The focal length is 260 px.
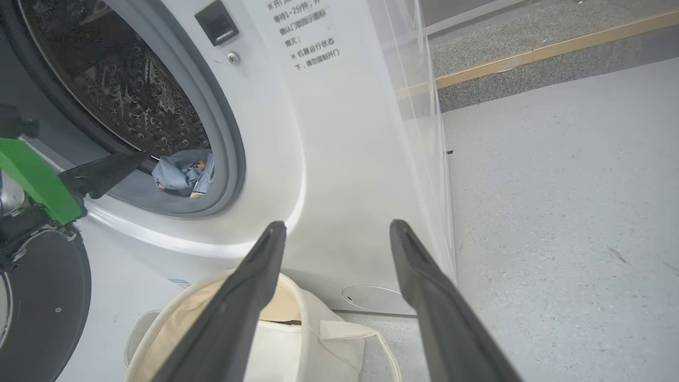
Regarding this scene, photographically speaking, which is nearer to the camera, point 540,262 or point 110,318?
point 540,262

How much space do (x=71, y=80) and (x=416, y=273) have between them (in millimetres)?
544

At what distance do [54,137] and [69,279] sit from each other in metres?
0.221

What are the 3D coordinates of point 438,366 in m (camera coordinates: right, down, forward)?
(0.024, 0.042, 0.060)

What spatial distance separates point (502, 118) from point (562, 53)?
21.6 cm

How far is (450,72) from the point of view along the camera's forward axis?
0.745 metres

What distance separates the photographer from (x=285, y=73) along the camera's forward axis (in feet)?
0.537

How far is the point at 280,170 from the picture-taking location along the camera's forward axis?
25.9cm

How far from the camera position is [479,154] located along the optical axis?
2.104 ft

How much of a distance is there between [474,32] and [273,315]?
3.321ft

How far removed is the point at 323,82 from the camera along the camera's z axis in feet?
0.533

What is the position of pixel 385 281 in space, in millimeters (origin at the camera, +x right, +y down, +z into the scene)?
(64, 122, 345)

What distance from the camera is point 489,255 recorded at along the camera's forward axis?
18.48 inches

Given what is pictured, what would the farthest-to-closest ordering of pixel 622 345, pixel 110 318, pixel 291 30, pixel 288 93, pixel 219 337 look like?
pixel 110 318 → pixel 622 345 → pixel 288 93 → pixel 291 30 → pixel 219 337

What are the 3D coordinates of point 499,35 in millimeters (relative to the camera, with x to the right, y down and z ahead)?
(493, -470, 770)

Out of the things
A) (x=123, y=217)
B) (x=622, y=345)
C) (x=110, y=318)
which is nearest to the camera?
(x=622, y=345)

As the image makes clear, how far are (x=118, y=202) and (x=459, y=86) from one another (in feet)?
2.766

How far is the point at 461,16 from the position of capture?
0.875 m

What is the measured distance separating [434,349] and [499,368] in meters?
0.014

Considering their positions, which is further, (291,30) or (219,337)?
(291,30)

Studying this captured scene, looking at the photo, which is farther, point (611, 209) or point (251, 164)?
point (611, 209)

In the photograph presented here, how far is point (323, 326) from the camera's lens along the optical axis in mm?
309

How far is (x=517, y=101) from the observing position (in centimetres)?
72.3
